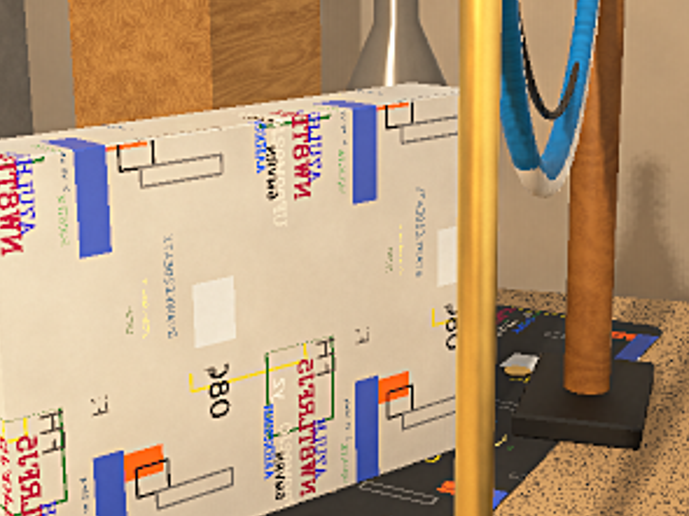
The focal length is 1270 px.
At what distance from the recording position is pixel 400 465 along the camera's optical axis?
2.440ft

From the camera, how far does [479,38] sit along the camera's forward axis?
1.351 feet

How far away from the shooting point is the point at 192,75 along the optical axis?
6.944ft

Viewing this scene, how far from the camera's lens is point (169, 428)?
63.1 centimetres

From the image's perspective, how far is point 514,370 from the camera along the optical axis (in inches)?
35.41

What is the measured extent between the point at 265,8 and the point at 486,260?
6.454 ft

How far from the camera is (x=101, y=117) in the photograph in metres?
2.184

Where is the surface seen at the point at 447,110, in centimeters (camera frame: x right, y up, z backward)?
(5.6, 8.1, -71.4)

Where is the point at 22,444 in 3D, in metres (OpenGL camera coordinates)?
(-0.149, -0.087, -0.577)

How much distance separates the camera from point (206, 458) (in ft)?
2.133

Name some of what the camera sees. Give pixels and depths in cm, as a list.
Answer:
- box (197, 321): 63.0 cm

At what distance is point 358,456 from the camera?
72.0 centimetres
